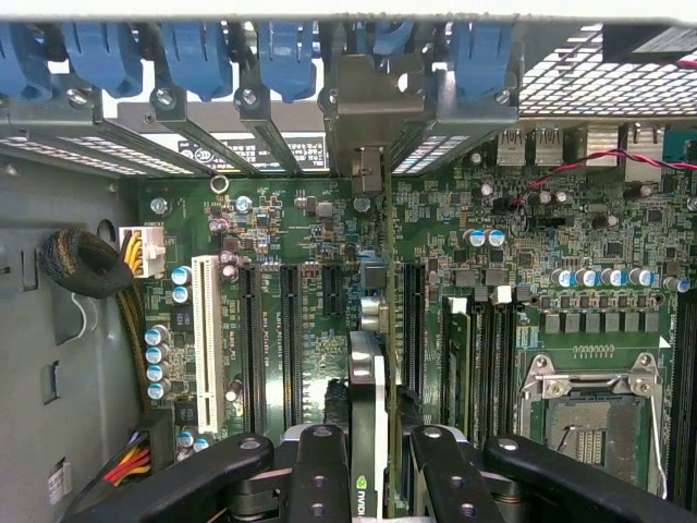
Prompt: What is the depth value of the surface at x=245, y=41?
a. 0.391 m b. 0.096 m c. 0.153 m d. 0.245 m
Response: b

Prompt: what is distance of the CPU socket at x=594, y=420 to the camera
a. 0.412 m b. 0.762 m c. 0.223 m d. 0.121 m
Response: c

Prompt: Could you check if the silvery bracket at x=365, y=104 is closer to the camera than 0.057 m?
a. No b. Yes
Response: a

